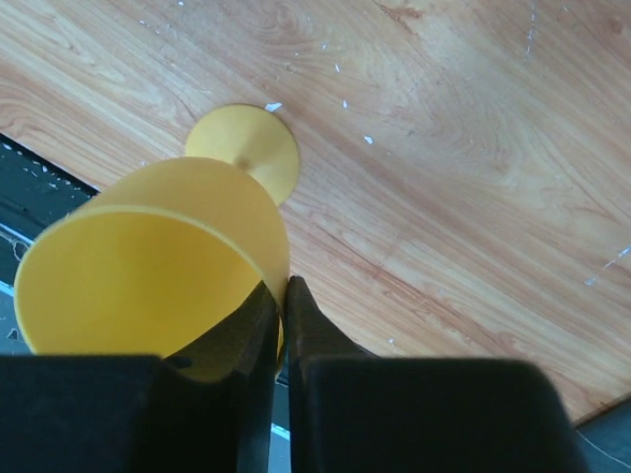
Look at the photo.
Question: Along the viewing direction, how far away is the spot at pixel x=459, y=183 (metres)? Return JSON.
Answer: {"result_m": 0.271}

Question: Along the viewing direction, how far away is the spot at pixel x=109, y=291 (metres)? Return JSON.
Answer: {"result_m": 0.154}

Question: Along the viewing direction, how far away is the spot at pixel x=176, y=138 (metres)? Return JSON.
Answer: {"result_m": 0.267}

